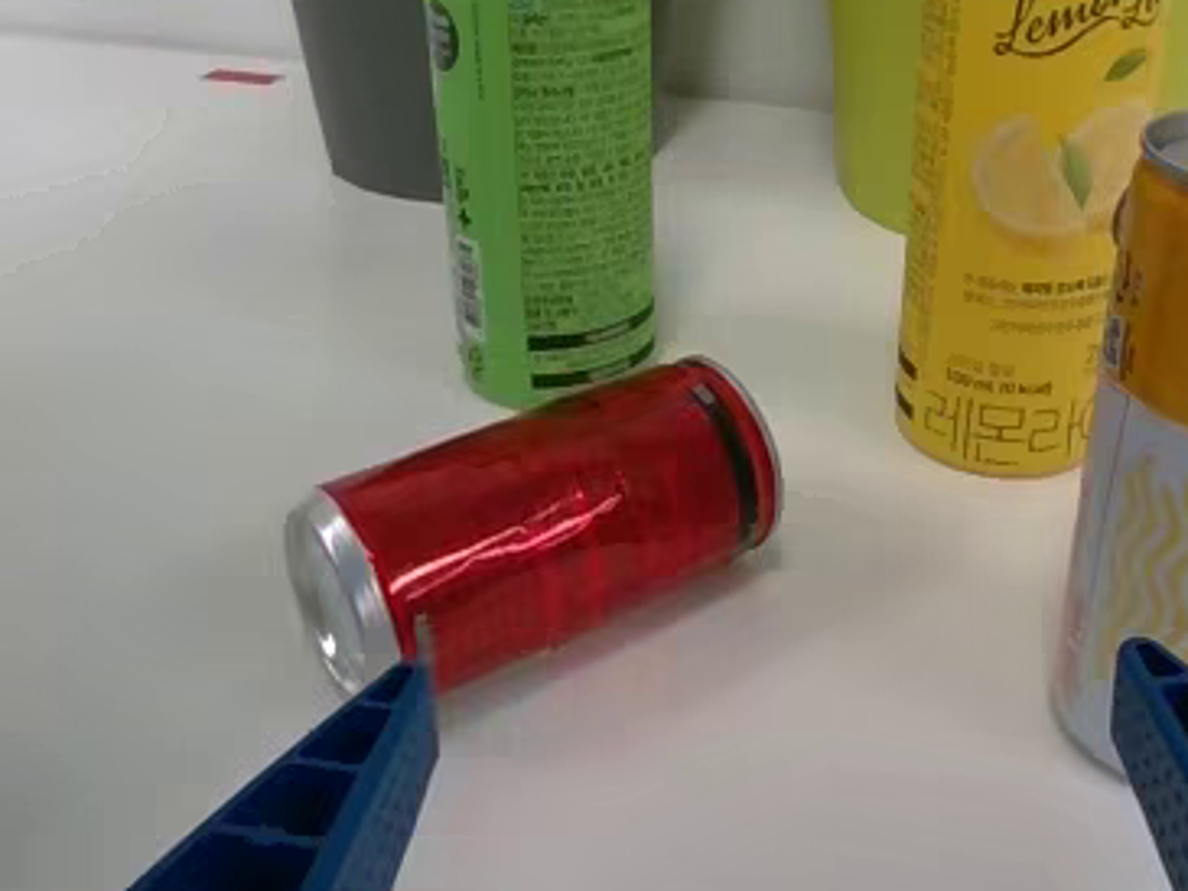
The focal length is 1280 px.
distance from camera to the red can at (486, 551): 26.3 cm.
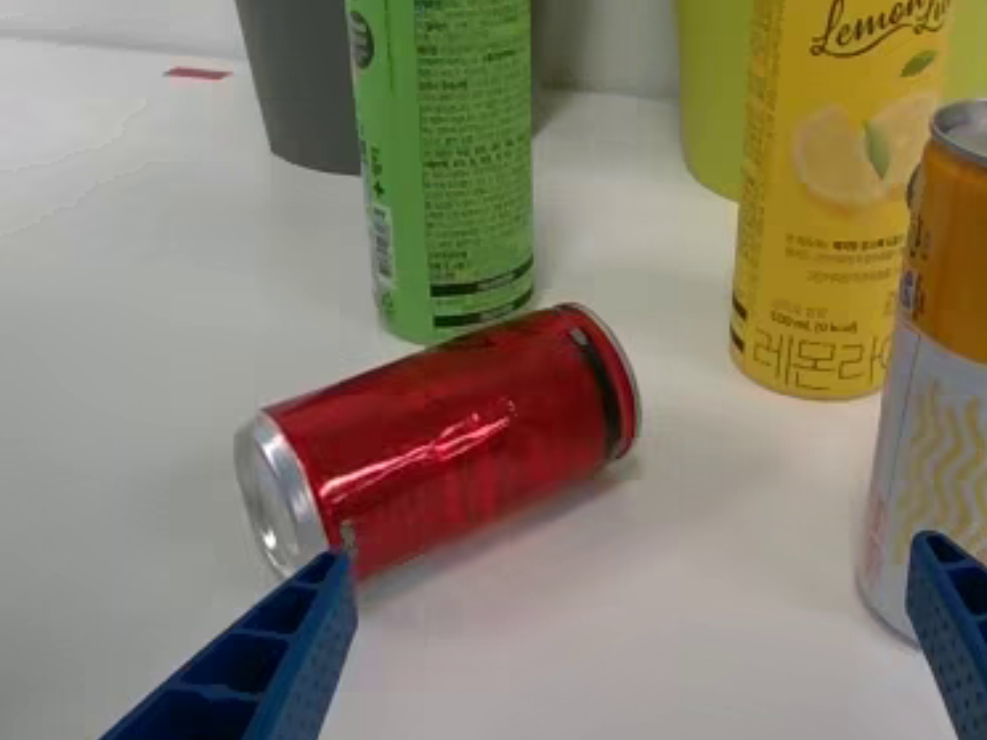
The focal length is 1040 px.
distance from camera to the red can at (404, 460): 26.4 cm.
